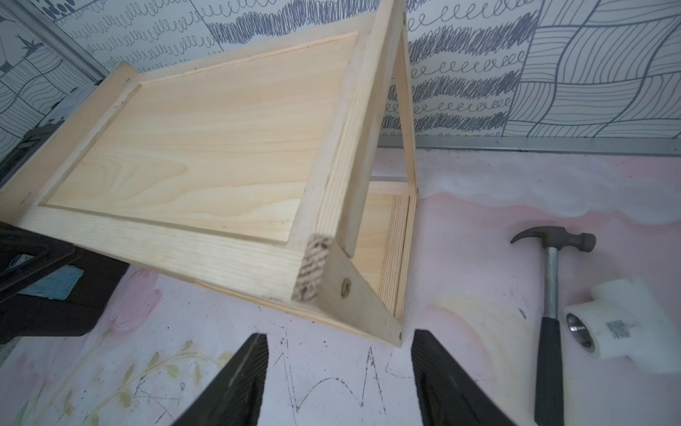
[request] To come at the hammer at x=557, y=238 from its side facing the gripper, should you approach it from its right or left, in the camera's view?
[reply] left
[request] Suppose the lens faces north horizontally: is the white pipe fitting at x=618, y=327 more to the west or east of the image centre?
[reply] east
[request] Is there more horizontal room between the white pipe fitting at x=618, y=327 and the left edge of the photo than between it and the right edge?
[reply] yes
